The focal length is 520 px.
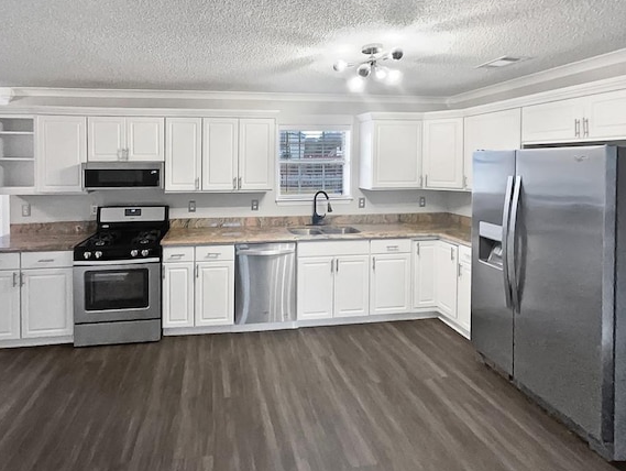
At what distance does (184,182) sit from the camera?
4962 mm

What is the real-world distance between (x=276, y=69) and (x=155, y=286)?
2113 millimetres

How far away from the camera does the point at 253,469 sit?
2.65 metres

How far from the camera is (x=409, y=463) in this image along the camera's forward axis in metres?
2.70

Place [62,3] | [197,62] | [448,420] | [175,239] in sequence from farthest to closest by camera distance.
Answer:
[175,239]
[197,62]
[448,420]
[62,3]

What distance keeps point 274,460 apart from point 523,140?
300 centimetres

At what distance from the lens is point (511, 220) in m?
3.32

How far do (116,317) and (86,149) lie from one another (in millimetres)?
1574

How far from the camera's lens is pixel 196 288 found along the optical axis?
4674mm

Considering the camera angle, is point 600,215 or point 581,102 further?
point 581,102

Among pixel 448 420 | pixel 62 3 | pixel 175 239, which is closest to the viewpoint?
pixel 62 3

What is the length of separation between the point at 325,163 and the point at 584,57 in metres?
2.77

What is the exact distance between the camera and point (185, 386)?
3.67 m

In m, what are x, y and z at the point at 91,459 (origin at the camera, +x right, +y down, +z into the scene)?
(-1.15, 1.17, 2.75)

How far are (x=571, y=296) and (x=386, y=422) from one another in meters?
1.30

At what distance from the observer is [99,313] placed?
4.47 meters

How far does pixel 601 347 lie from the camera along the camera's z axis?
2678 millimetres

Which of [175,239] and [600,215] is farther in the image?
[175,239]

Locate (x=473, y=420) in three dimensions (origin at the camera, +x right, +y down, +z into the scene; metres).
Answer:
(0.98, 1.13, 3.14)

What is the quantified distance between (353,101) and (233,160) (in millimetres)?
1524

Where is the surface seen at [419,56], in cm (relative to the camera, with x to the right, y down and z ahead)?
(76, -127, 366)

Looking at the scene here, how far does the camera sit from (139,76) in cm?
442

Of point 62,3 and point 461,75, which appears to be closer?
point 62,3
